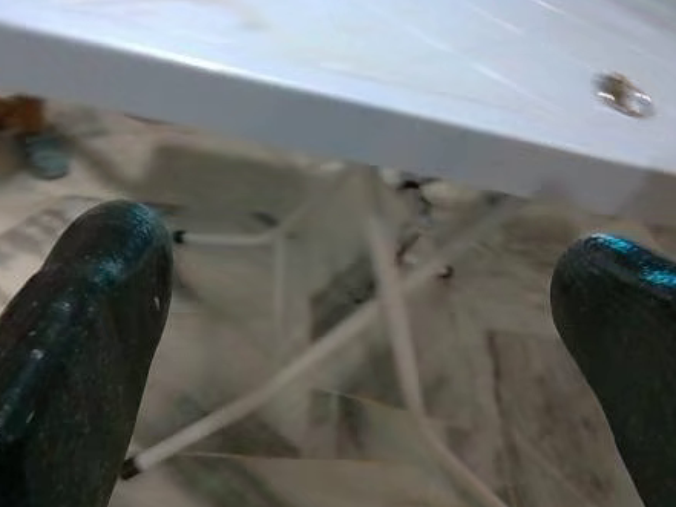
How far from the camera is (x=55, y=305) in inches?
2.69

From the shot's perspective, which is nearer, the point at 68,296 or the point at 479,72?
the point at 68,296

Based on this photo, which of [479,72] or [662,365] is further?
[479,72]

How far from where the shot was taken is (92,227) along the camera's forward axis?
3.43 inches

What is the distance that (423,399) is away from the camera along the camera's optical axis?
3.496 ft

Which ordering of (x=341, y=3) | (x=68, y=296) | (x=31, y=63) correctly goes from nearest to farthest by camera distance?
(x=68, y=296), (x=31, y=63), (x=341, y=3)

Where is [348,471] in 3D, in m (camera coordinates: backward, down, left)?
(-0.938, 0.323, -0.015)

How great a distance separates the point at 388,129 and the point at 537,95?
12.8 cm

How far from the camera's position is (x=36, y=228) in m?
1.091

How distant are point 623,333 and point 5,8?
32.4cm

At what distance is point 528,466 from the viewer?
3.349 feet

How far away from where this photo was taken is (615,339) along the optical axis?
8.8cm

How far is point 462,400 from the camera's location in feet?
3.556

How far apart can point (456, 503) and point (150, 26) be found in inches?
32.99

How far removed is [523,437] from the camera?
3.475 feet

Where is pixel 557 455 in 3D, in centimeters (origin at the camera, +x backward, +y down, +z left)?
(-105.0, 33.5, -36.3)

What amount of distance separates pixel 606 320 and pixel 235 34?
311 mm

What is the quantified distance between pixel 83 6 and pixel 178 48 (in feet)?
0.212

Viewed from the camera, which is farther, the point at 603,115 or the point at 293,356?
the point at 293,356

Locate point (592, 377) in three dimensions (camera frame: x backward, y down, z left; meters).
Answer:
(-0.094, 0.019, -0.038)

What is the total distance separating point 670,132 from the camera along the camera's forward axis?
0.409m

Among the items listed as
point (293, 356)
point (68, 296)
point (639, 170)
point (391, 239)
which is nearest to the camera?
point (68, 296)

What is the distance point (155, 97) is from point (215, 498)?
702 mm
